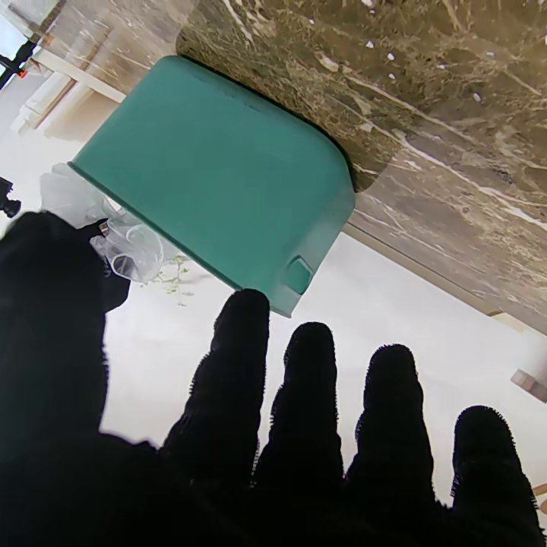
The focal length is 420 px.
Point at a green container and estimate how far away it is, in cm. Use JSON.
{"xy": [204, 158], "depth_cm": 35.4}
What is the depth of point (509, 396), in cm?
53.7
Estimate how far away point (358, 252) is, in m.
0.654
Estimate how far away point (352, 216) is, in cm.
51.1
